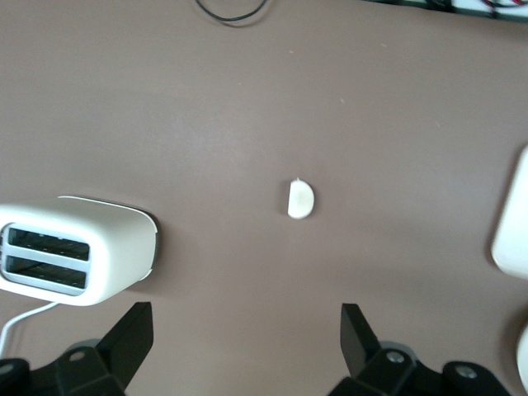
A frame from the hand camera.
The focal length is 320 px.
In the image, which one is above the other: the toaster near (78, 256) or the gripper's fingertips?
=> The toaster near (78, 256) appears above the gripper's fingertips in the image.
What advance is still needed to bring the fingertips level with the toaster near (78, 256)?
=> The approach depth from the fingertips to the toaster near (78, 256) is about 29.3 cm.
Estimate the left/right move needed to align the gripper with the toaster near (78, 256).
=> The lateral move that lines the hand up with the toaster near (78, 256) is 26.3 cm left.
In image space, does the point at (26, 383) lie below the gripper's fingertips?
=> Yes.
